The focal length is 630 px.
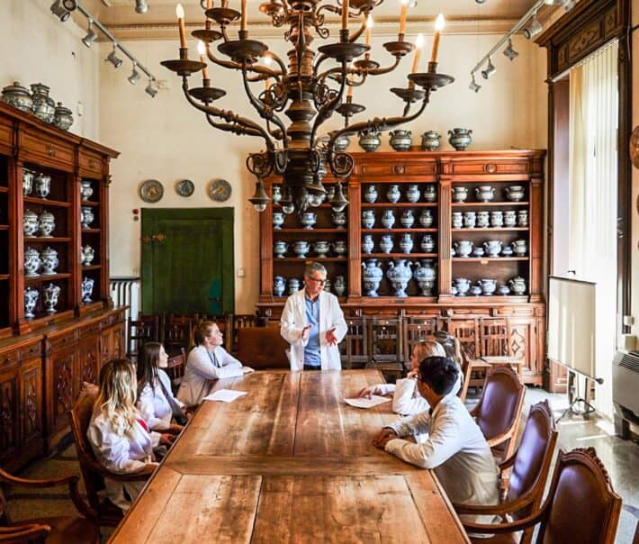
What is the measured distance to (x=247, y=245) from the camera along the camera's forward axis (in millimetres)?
7609

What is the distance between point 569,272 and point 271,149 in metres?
4.33

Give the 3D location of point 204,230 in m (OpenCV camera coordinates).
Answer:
(-1.37, -0.50, 7.60)

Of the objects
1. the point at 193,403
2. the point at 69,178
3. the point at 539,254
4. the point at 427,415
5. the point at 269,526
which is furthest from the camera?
the point at 539,254

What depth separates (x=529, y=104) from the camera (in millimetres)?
7375

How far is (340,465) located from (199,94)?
174 cm

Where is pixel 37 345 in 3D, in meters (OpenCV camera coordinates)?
(-2.05, 0.53, 4.61)

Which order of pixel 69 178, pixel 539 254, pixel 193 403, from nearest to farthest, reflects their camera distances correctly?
pixel 193 403
pixel 69 178
pixel 539 254

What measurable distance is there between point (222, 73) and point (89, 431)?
221 inches

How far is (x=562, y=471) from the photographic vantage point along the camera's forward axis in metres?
2.14

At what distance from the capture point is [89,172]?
20.3 feet

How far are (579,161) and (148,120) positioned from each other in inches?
192

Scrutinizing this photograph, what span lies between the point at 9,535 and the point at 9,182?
3.19 m

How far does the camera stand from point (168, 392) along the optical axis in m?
3.85

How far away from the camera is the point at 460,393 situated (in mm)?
4887

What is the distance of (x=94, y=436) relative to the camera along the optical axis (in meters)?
2.85

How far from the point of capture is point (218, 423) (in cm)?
307

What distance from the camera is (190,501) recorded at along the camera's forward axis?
213 centimetres

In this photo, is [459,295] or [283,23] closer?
[283,23]

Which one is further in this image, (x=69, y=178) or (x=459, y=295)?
(x=459, y=295)

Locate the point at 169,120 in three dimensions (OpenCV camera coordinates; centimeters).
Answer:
(-180, -182, 760)

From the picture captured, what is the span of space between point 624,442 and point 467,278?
2835 millimetres

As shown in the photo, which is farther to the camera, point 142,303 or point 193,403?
point 142,303
